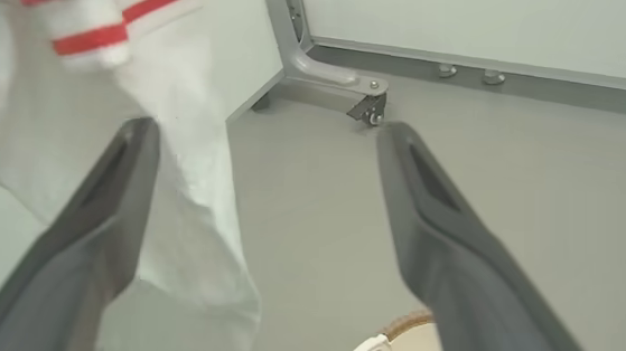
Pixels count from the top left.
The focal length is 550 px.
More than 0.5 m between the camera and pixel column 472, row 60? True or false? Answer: True
